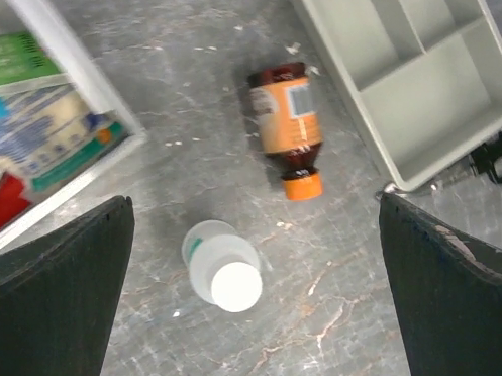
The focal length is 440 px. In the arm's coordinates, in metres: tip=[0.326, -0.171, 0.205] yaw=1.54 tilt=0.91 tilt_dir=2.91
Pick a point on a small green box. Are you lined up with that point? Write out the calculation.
Small green box: at (8, 66)
Where the gripper would land if it went straight down: (197, 174)
Error right in the image: about -0.116 m
Error up in the image: about 0.069 m
Image right, in the arm's axes = (cos(yaw), sin(yaw)) = (cos(1.54), sin(1.54)) = (0.031, 1.000)
Image up, in the arm's axes = (-sin(yaw), cos(yaw)) = (-1.000, 0.031)
Move = error right * image right + error up * image up = -0.116 * (0.031, 1.000) + 0.069 * (-1.000, 0.031) = (-0.073, -0.114) m
Goal = tip + move = (0.326, -0.171) + (-0.073, -0.114) = (0.253, -0.285) m
Distance to move = sqrt((-0.073)^2 + (-0.114)^2) = 0.135 m
Lined up (within 0.02 m)? 0.135 >= 0.02, so no
